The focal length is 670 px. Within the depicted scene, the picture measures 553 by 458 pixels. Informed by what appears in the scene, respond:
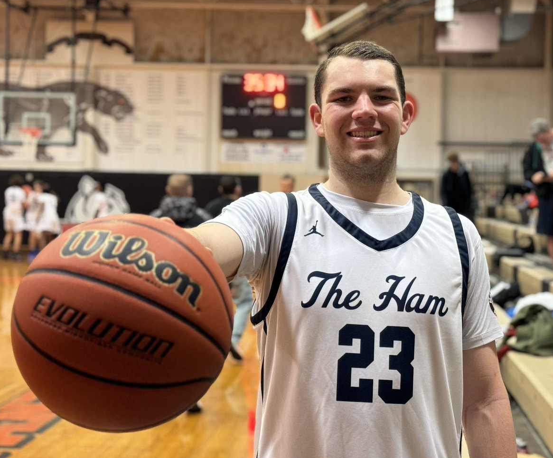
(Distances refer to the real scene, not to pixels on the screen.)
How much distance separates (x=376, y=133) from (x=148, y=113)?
12.8 m

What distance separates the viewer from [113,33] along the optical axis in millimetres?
13452

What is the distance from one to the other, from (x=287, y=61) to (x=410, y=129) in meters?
2.84

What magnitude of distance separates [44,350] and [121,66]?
1327 centimetres

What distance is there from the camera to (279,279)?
1342 millimetres

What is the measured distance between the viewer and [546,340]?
427 centimetres

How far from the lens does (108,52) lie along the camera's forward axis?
13.5 meters

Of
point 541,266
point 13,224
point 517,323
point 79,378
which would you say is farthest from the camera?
point 13,224

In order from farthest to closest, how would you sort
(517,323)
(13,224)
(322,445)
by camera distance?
(13,224), (517,323), (322,445)

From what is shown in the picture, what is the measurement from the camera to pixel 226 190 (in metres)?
5.64

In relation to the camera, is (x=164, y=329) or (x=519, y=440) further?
(x=519, y=440)

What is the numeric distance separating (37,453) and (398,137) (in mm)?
2943

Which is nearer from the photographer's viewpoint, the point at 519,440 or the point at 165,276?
the point at 165,276

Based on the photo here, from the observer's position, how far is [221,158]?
1367 centimetres

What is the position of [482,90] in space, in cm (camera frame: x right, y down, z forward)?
(415, -278, 1355)

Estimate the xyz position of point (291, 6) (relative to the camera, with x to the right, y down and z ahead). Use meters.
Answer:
(0.29, -4.31, 13.02)

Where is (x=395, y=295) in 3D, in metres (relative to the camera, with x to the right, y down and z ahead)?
(0.24, 0.13, 1.33)

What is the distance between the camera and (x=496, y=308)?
5501 millimetres

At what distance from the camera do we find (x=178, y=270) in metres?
1.07

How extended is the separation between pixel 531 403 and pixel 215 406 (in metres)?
1.95

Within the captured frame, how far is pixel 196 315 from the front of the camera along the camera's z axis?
108cm

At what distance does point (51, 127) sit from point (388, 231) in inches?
514

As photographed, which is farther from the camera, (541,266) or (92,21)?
(92,21)
